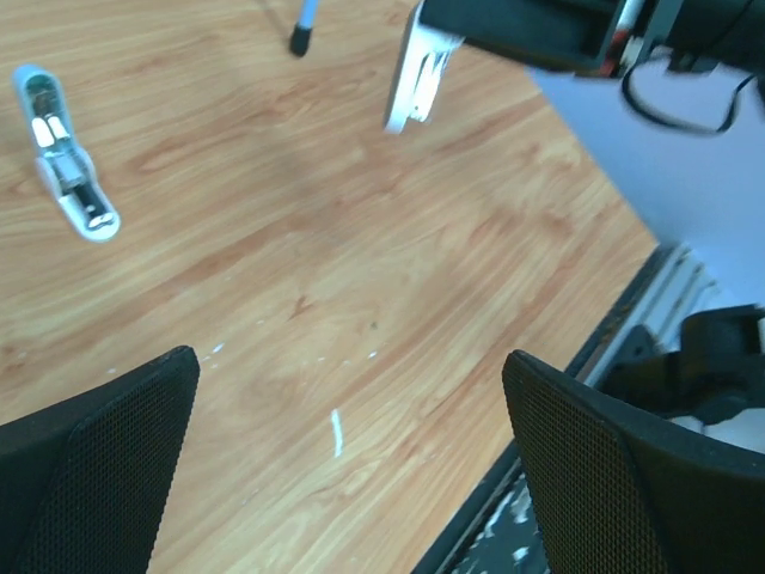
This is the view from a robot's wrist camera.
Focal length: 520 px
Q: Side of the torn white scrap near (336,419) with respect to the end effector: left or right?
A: Should be left.
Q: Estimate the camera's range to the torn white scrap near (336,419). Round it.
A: 0.39 meters or so.
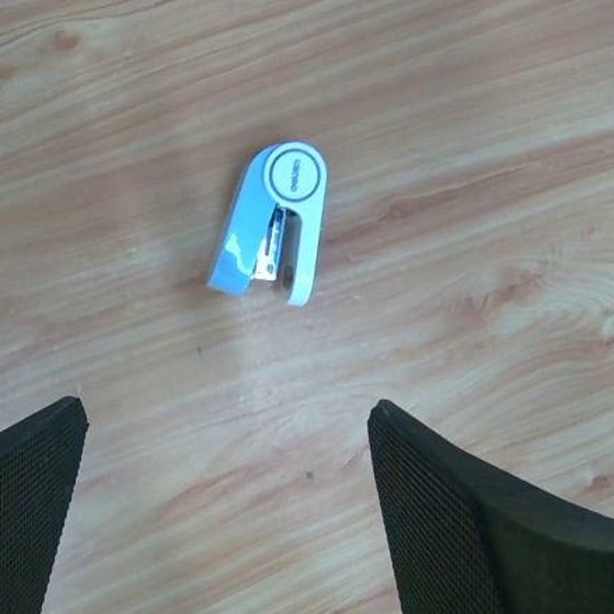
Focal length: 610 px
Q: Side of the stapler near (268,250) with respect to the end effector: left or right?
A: Should be right.
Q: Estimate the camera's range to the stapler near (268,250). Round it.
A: 0.25 meters or so.
